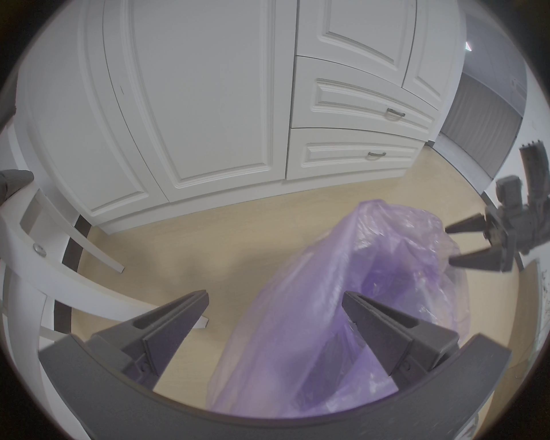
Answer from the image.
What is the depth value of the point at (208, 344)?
27.3 centimeters.
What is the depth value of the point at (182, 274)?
37.8 centimeters.
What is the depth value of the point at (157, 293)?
33.5 centimeters.
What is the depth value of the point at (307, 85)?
27.4 centimeters.
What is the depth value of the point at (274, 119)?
33.3 centimeters.
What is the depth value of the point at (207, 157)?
36.2 centimeters.
